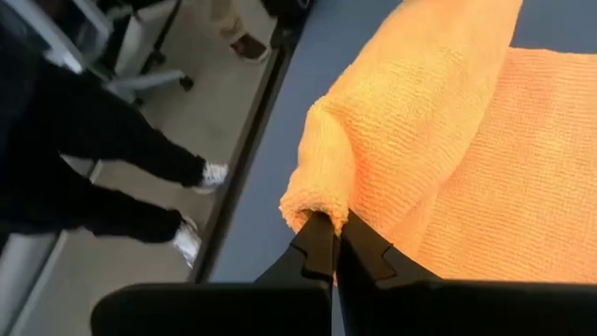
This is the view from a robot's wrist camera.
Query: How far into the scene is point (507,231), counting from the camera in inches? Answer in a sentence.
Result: The distance from the camera to point (507,231) is 5.1 inches.
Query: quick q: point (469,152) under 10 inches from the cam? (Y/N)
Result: Y
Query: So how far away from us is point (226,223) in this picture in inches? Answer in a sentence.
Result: From the viewpoint of this photo, point (226,223) is 7.1 inches away.
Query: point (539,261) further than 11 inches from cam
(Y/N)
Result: N
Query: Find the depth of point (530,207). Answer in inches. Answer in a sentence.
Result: Relative to the camera, point (530,207) sits at a depth of 5.2 inches.
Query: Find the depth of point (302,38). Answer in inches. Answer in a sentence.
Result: Along the camera's viewing axis, point (302,38) is 8.7 inches out.
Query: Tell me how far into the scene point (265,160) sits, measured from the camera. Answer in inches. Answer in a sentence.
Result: The estimated depth of point (265,160) from the camera is 7.4 inches.
